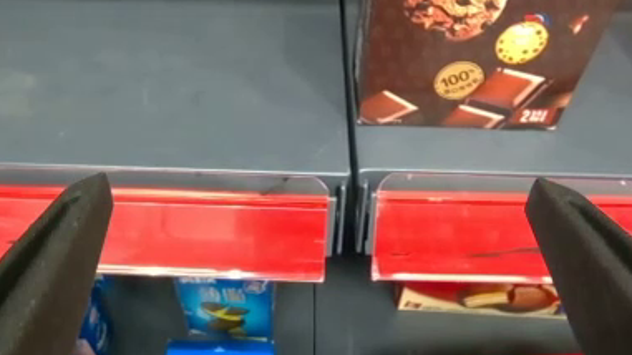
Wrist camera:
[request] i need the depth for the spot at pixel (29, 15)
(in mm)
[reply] About 297 mm
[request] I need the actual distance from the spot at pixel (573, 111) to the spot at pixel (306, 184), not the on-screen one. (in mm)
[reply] About 130 mm
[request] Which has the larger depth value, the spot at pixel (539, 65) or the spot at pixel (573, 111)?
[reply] The spot at pixel (573, 111)
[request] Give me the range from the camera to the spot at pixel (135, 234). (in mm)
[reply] About 223 mm
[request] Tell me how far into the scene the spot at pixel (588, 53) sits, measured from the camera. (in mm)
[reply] About 218 mm
